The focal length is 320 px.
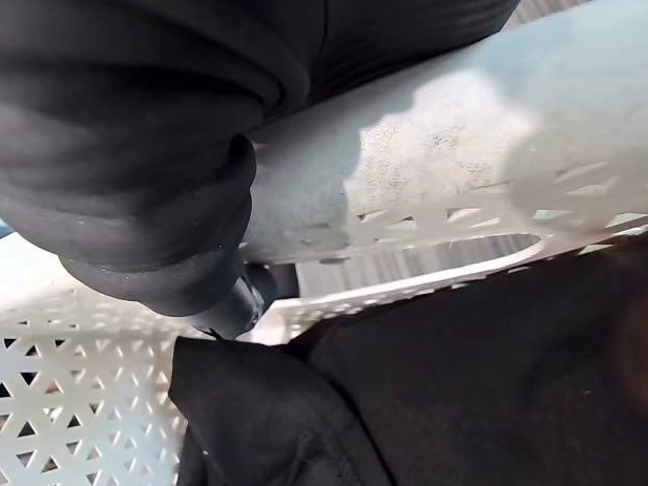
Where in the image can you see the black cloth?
[462,380]

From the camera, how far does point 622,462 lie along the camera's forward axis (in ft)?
0.294

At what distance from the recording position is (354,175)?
0.225 feet

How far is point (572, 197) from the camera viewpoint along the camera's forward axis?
74 millimetres

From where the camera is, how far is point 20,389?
0.125 meters

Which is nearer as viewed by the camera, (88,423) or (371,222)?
(371,222)

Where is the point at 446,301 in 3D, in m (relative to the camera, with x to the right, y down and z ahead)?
(0.052, 0.025, 0.134)

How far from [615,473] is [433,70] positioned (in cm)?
12.4

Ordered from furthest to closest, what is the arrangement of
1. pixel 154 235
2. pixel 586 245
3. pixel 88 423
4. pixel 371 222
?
pixel 88 423
pixel 586 245
pixel 371 222
pixel 154 235

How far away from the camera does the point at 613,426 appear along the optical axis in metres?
0.092

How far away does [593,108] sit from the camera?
0.180ft

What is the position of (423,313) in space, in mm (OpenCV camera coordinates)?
(43, 30, 137)

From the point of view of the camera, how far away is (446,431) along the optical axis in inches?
4.69

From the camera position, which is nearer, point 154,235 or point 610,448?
point 154,235

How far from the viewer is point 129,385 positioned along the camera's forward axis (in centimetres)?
16.4

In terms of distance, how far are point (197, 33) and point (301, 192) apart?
1.63 inches

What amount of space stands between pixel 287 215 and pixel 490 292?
0.297ft

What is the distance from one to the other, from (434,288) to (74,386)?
0.170 metres
